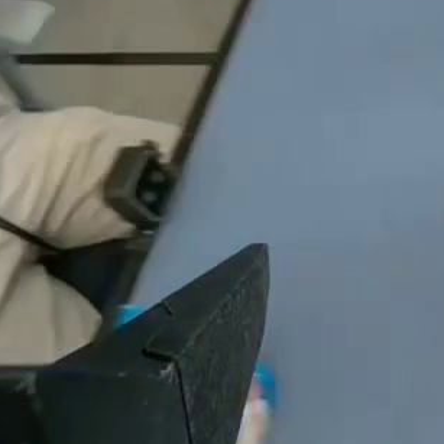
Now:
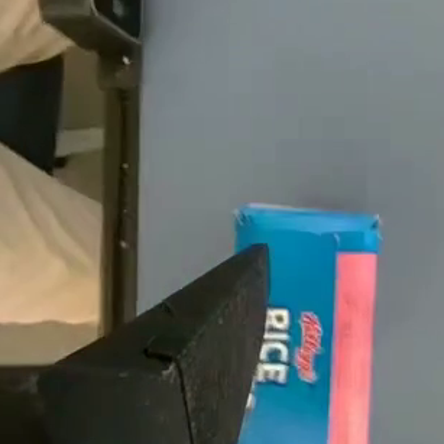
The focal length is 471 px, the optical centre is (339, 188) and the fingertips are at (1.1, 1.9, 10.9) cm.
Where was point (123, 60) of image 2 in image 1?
[146, 231]
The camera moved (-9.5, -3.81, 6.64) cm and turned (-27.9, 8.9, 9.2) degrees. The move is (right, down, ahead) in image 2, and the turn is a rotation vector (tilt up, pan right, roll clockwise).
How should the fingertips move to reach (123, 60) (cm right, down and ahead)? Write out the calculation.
Same point in image 1: (146, 231)
Lens distortion: small
Corrected for the turn = (146, 231) rotated by (27.9, -8.9, -9.2) degrees = (28, 29)
Disparity in x = 28 - 123 = -95 px
Pixels from centre = 28 - 339 = -311 px
Depth = (focal length * move right - pixels from centre * move ahead) / disparity = (471 * (-9.5) - (-311) * 6.64) / (-95) = (-4474.5 - (-2065.04)) / (-95) = -2409.46 / (-95) = 25.4 cm
Right of the camera ≈ -11.7 cm
Down from the camera ≈ -7.0 cm
From the fingertips = (right, down, depth) - fingertips = (-11.7, -7.0, 25.4) - (1.1, 1.9, 10.9) = (-12.8, -8.9, 14.5) cm
If I closed now, would that point be between the fingertips? no
